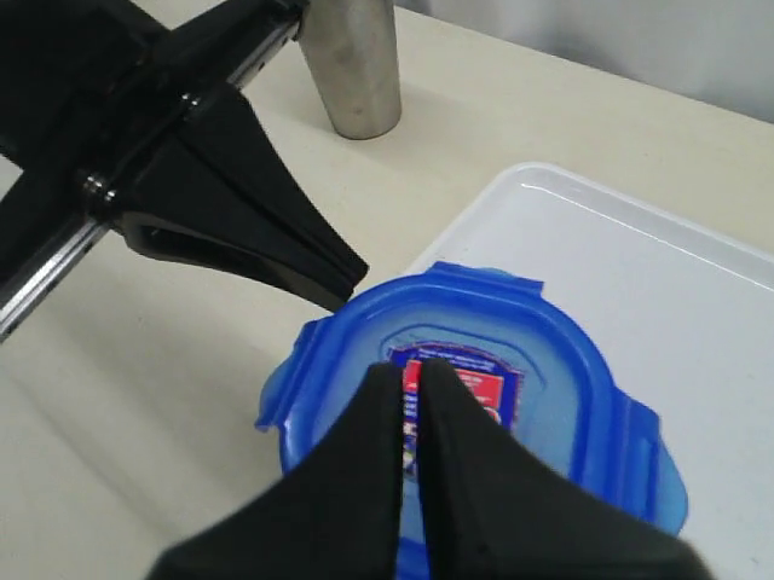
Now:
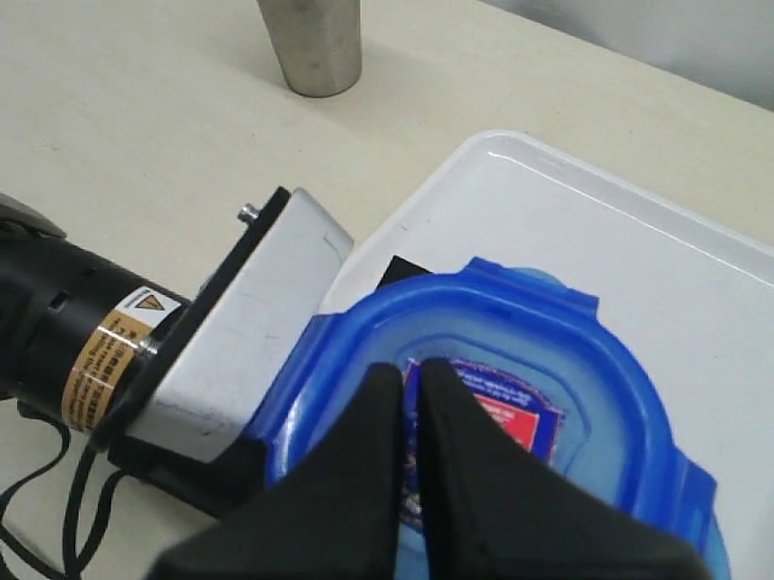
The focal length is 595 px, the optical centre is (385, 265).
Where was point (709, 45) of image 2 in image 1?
[736, 74]
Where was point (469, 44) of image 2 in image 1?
[503, 83]
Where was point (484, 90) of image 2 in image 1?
[516, 125]
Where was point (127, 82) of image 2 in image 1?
hidden
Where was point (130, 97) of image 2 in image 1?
hidden
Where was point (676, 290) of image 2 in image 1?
[705, 310]
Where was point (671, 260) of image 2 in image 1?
[700, 281]
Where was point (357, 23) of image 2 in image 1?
[396, 71]
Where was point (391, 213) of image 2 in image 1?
[428, 243]
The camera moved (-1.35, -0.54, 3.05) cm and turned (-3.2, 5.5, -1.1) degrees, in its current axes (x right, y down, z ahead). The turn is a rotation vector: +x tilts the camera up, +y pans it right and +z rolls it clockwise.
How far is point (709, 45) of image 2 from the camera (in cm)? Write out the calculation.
Same point in image 1: (736, 74)
Lens distortion: small
Without the rotation = (736, 74) rotated by (3.2, -5.5, 1.1) degrees = (672, 53)
Disparity in x = 672 − 709 = -37 px
Pixels from centre = 672 − 385 = 287 px
Depth = (focal length × move right − pixels from centre × move ahead) ÷ disparity = (595 × (-1.35) − 287 × 3.05) ÷ (-37) = (-803.25 − 875.35) ÷ (-37) = -1678.6 ÷ (-37) = 45.4 cm
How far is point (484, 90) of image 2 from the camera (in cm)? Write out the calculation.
Same point in image 1: (516, 125)
Lens distortion: small
Without the rotation = (516, 125) rotated by (3.2, -5.5, 1.1) degrees = (462, 94)
Disparity in x = 462 − 484 = -22 px
Pixels from centre = 462 − 385 = 77 px
Depth = (focal length × move right − pixels from centre × move ahead) ÷ disparity = (595 × (-1.35) − 77 × 3.05) ÷ (-22) = (-803.25 − 234.85) ÷ (-22) = -1038.1 ÷ (-22) = 47.2 cm
